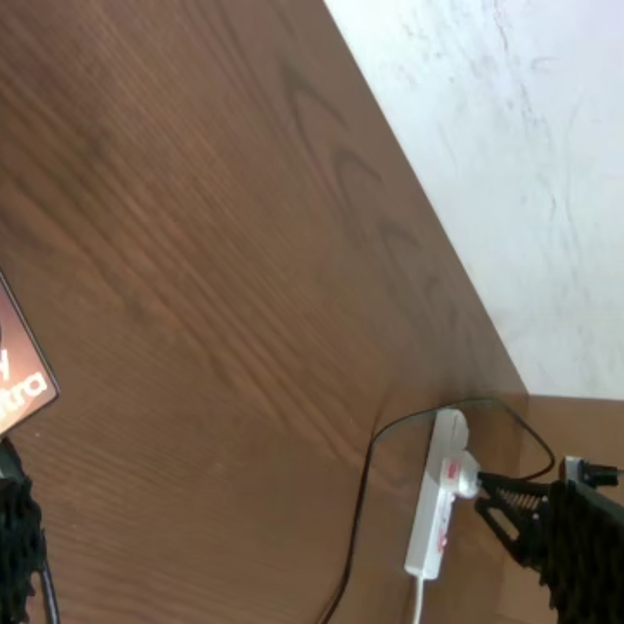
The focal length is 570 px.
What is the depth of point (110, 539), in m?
0.329
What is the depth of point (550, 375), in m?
1.047
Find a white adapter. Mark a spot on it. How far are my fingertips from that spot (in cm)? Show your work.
Where the fingertips would meet: pixel (297, 512), depth ≈ 9.5 cm
White adapter: pixel (449, 479), depth ≈ 67.2 cm
Forward = object depth - fingertip depth = 67.2 - 9.5 = 57.7 cm
Right of the fingertips ≈ 17.6 cm
Down from the fingertips ≈ 16.4 cm
Distance = √(forward² + right² + down²) = √(57.7² + 17.6² + 16.4²) = 62.5 cm
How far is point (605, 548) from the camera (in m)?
0.086
